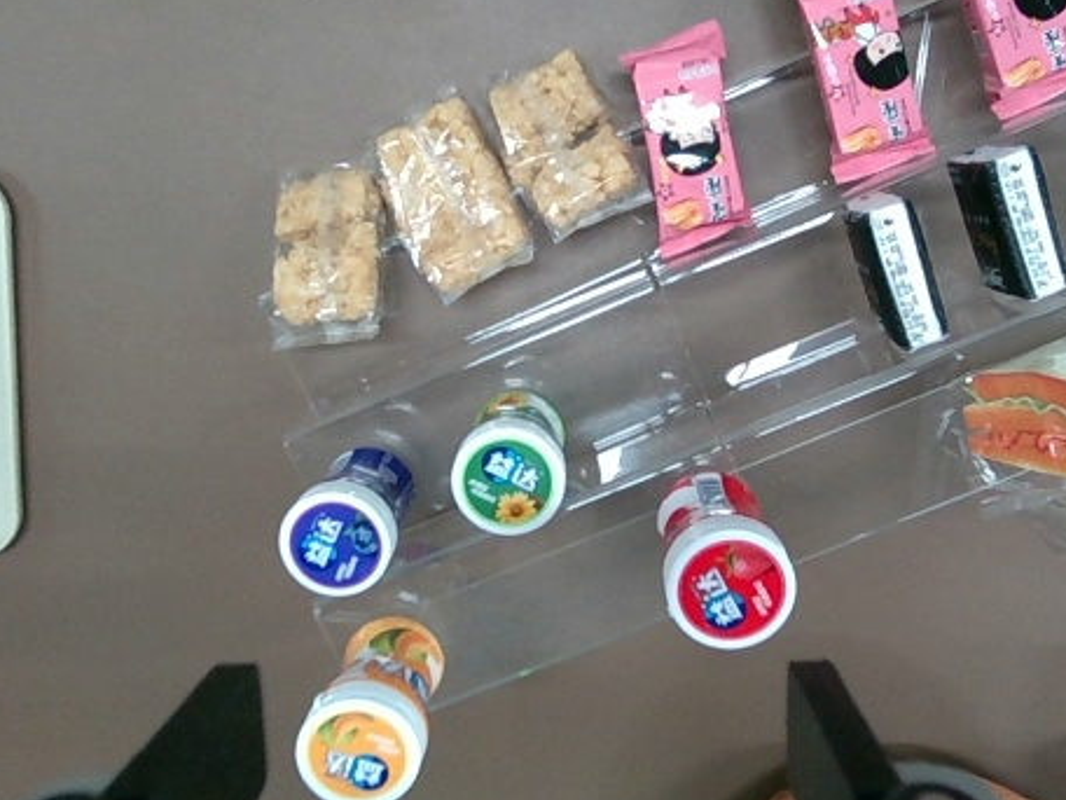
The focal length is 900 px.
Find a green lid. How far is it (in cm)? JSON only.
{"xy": [510, 469], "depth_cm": 43.6}
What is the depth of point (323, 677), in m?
0.637
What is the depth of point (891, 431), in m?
0.605
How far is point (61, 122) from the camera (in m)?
0.568
